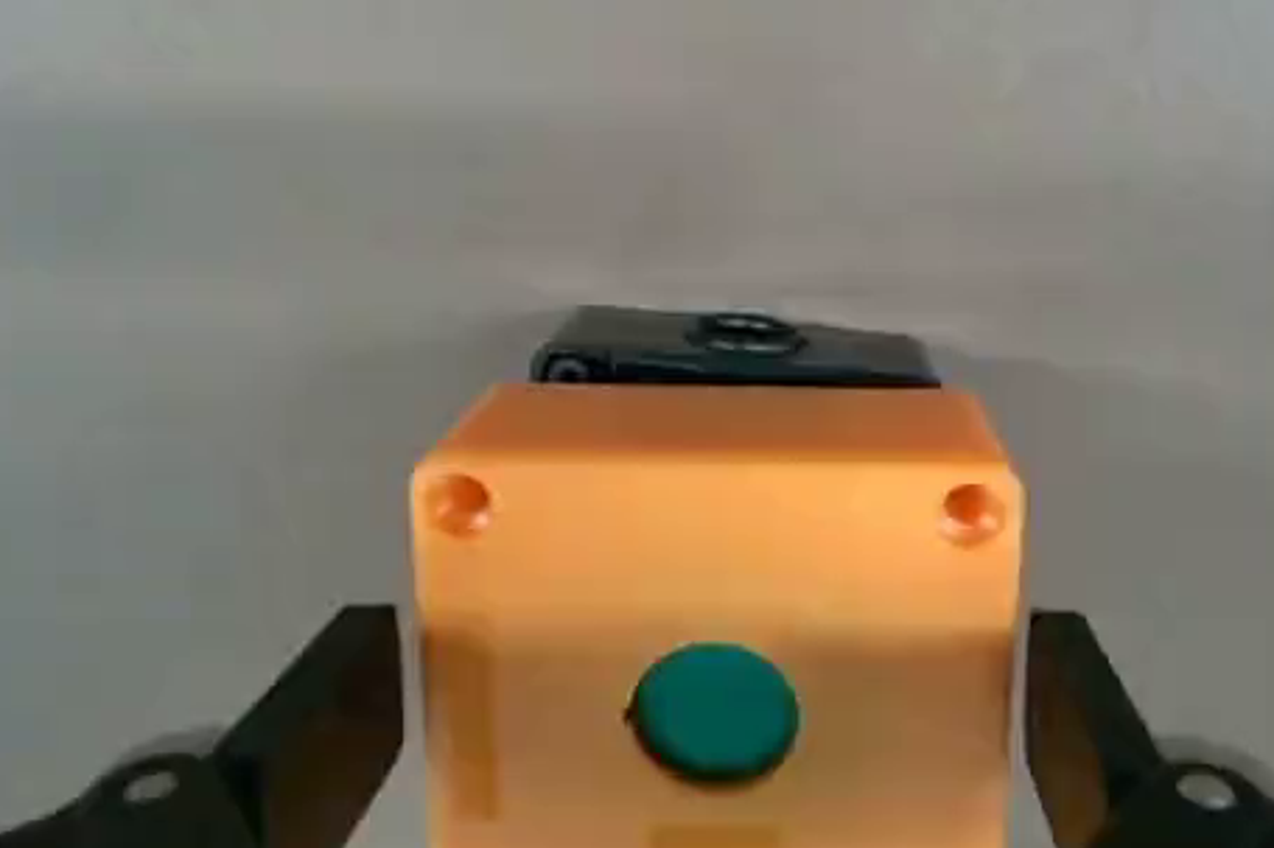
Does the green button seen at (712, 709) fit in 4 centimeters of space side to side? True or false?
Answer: true
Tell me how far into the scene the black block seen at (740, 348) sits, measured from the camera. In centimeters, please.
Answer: about 19.0 centimeters
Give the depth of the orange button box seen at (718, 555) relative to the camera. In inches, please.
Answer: about 5.3 inches
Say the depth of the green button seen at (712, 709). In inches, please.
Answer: about 5.4 inches
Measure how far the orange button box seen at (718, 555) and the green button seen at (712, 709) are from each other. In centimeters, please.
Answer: about 2.0 centimeters
